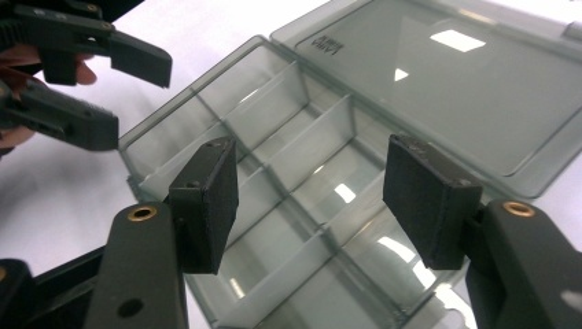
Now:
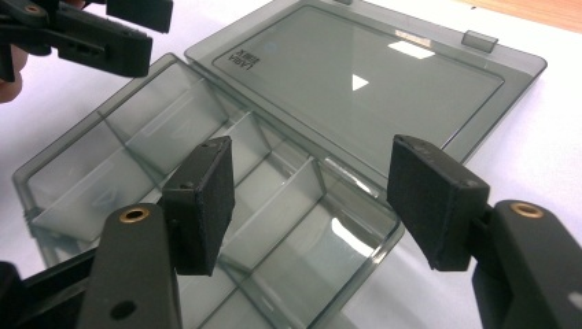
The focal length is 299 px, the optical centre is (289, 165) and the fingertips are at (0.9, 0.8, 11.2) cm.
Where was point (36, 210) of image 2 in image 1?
[137, 176]
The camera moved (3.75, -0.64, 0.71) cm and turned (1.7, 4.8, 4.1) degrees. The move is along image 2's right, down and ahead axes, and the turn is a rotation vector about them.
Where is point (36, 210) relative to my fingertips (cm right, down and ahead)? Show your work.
In image 1: (137, 176)
Lens distortion: small
With the camera's turn undone = (137, 176) rotated by (-1.7, -4.8, -4.1) degrees = (105, 198)
Disparity in x = 105 - 36 = 69 px
Pixels from centre = 105 - 289 = -184 px
Depth = (focal length × move right - pixels from centre × move ahead) / disparity = (299 × 3.75 - (-184) × 0.71) / 69 = (1121.25 - (-130.64)) / 69 = 1251.89 / 69 = 18.1 cm
Right of the camera ≈ -15.5 cm
Down from the camera ≈ 2.8 cm
Offset = (right, down, depth) - fingertips = (-15.5, 2.8, 18.1) - (0.9, 0.8, 11.2) = (-16.4, 2.0, 6.9) cm
Would closing now pinch that exact spot? no
